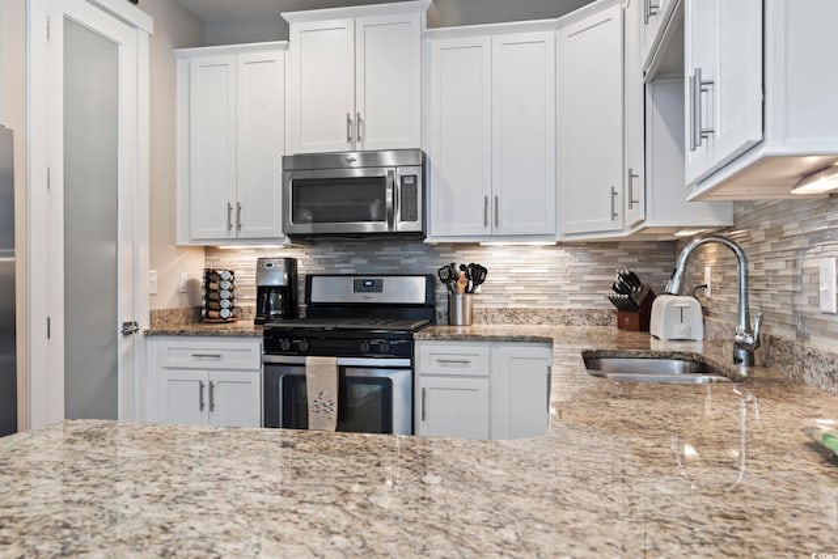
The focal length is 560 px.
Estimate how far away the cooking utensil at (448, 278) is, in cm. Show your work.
Endpoints: (450, 263), (450, 293)
Actual size ≈ 17.7 cm
Size in the image = 293 - 263 = 30 px
Depth = focal length * actual size / size in the image = 560 * 17.7 / 30 = 330.4 cm
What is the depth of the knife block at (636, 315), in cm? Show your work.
Endpoints: (645, 284), (645, 332)
Actual size ≈ 24.1 cm
Size in the image = 332 - 284 = 48 px
Depth = focal length * actual size / size in the image = 560 * 24.1 / 48 = 281.2 cm
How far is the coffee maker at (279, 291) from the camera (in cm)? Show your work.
Endpoints: (274, 257), (274, 320)
Actual size ≈ 36.8 cm
Size in the image = 320 - 257 = 63 px
Depth = focal length * actual size / size in the image = 560 * 36.8 / 63 = 327.1 cm
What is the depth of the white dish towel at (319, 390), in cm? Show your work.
Endpoints: (321, 356), (321, 431)
Actual size ≈ 37.0 cm
Size in the image = 431 - 356 = 75 px
Depth = focal length * actual size / size in the image = 560 * 37.0 / 75 = 276.3 cm
